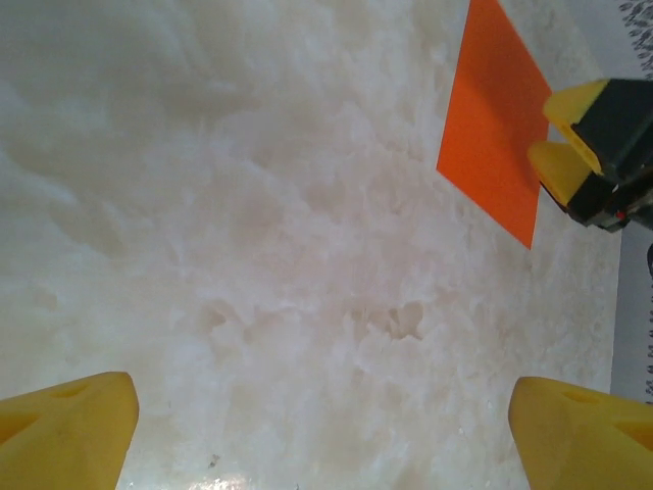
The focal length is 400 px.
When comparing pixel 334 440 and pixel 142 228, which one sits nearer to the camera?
pixel 142 228

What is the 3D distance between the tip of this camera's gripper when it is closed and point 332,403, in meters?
0.153

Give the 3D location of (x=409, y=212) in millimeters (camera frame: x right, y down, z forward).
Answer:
(63, -25, 284)

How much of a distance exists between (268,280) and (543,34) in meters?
0.451

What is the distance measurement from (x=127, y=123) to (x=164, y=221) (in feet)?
0.136

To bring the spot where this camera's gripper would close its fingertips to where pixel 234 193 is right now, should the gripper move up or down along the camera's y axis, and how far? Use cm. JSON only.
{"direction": "up", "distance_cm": 6.0}

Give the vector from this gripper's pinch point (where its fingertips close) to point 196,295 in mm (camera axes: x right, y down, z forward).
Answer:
(-56, -13, 86)

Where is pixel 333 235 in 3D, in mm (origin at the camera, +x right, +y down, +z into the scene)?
(8, -8, 235)

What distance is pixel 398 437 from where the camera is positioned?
27.8 cm

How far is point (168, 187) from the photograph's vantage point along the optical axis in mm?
171

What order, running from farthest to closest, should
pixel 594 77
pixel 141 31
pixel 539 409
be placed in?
pixel 594 77, pixel 141 31, pixel 539 409

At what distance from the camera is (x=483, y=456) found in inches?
14.29

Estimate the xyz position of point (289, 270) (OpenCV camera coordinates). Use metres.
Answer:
(-0.016, 0.011, 0.214)

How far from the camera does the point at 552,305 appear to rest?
18.68 inches

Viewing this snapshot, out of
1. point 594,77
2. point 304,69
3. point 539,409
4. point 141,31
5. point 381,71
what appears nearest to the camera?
point 539,409

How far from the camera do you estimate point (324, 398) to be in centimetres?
23.2

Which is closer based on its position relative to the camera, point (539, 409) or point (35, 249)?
point (539, 409)

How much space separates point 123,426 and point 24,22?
13.9cm

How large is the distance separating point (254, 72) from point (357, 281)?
0.131 m

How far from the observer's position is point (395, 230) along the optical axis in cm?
27.3

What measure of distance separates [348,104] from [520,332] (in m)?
0.311

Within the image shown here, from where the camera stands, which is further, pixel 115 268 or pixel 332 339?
pixel 332 339

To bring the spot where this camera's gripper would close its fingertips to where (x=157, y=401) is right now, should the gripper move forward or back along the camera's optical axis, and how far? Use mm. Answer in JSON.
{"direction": "forward", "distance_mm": 75}

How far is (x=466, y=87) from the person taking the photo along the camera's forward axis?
33.6cm

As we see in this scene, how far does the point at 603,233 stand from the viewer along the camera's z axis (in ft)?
2.022

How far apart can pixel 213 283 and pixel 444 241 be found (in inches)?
7.73

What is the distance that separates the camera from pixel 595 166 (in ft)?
0.864
